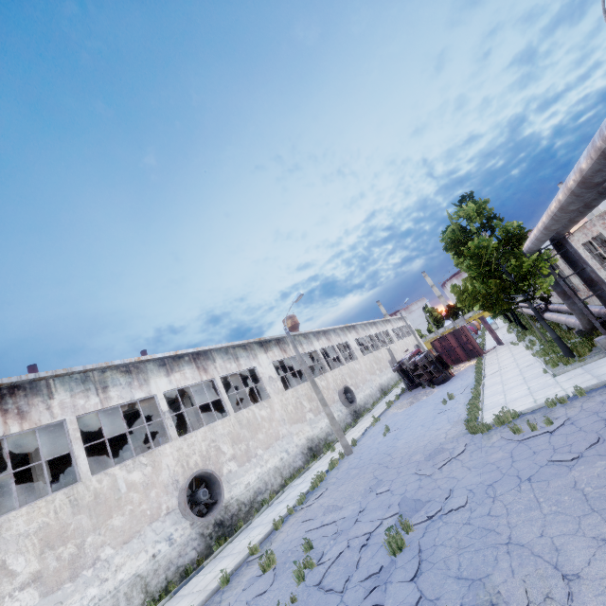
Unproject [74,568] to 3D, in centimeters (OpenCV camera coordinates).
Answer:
(-801, 930, 1061)

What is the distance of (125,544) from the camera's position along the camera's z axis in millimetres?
11953

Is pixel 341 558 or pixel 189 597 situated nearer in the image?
pixel 341 558

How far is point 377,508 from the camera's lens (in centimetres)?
962

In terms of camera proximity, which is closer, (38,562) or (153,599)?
(38,562)

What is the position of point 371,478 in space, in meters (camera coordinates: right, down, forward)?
(2.85, 7.29, 12.58)

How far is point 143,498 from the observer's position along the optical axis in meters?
13.2

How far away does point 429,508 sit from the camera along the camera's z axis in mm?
8125

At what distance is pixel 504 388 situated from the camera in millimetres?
14844

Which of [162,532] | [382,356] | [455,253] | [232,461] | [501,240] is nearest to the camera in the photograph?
[162,532]

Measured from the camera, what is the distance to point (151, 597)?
1169 centimetres

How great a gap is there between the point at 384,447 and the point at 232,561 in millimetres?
8548

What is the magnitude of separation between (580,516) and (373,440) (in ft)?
46.3

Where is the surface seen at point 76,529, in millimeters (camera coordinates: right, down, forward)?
(-8367, 8367, 11180)

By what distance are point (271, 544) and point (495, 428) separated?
9.34 metres

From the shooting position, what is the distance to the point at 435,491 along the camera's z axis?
883cm

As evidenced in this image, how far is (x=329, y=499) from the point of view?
42.0 ft

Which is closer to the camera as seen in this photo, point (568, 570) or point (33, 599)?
point (568, 570)

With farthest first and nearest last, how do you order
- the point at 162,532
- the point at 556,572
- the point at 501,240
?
1. the point at 501,240
2. the point at 162,532
3. the point at 556,572

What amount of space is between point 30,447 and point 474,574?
57.4 ft

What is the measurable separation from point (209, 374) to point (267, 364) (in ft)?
19.0

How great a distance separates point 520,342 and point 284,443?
793 inches

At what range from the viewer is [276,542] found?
1141 centimetres
